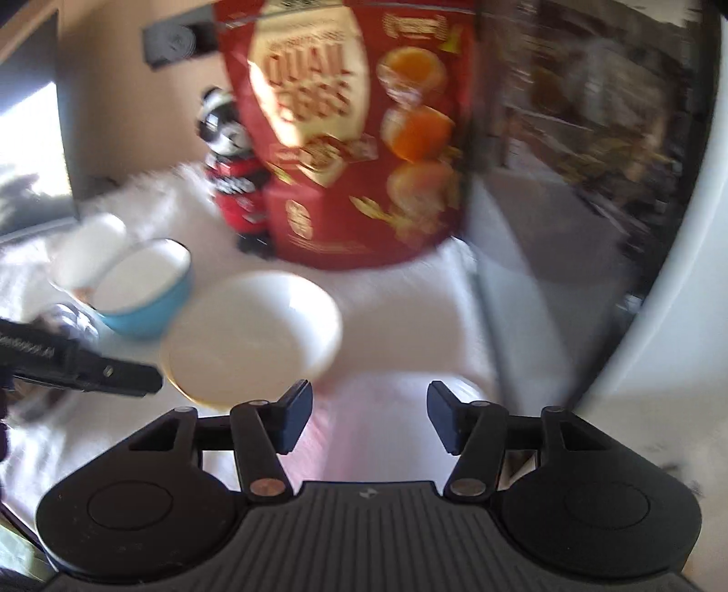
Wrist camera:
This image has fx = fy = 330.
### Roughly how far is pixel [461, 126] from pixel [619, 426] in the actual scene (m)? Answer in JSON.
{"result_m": 0.354}

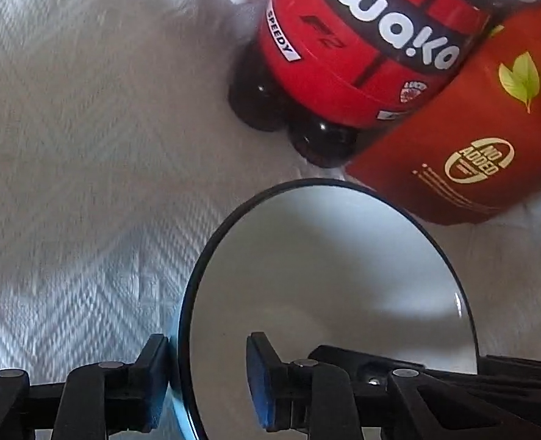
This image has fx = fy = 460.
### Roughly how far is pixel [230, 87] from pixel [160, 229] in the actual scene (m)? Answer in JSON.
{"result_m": 0.106}

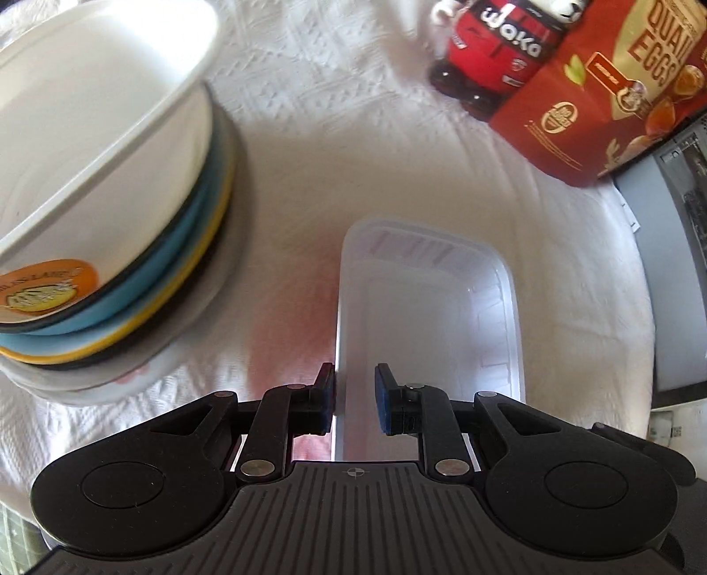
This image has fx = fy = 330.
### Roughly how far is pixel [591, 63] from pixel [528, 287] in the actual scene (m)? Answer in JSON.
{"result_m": 0.234}

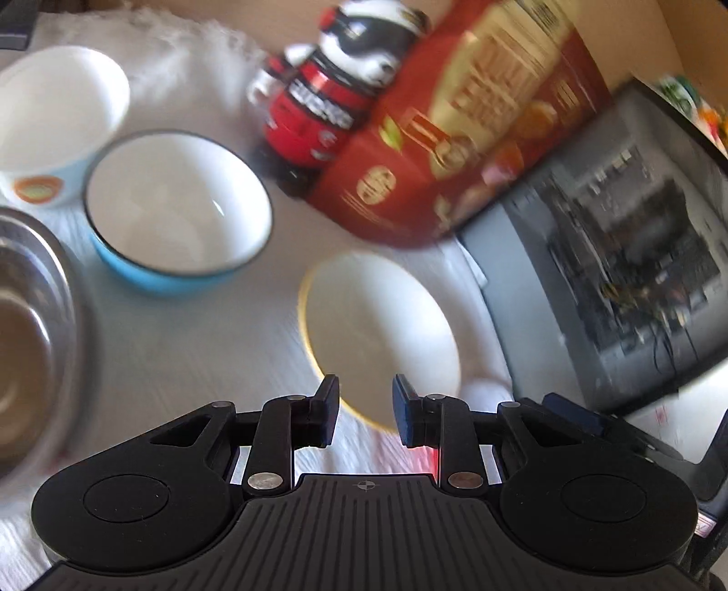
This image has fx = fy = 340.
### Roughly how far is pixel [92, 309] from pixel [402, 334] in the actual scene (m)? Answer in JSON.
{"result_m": 0.261}

